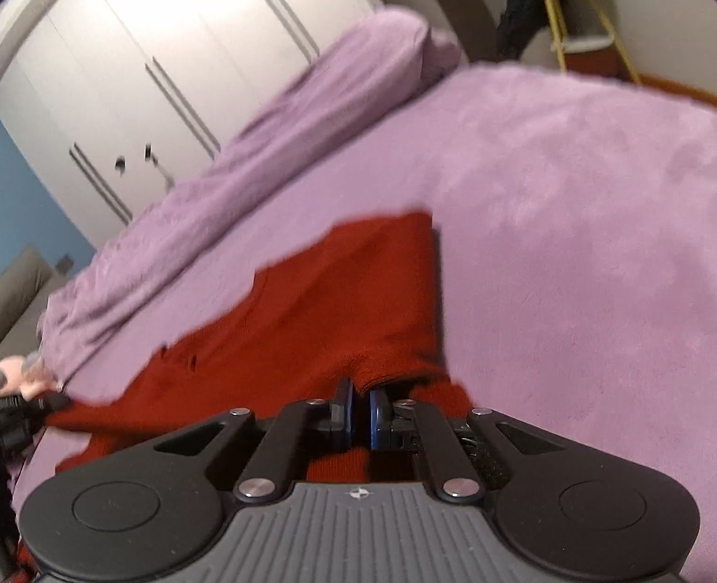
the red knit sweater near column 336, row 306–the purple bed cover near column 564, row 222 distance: 15.8 cm
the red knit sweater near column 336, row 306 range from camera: 22.1 cm
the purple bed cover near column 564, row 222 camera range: 19.3 cm
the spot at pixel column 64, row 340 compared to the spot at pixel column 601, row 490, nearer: The spot at pixel column 601, row 490
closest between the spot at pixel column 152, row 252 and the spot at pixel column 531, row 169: The spot at pixel column 531, row 169
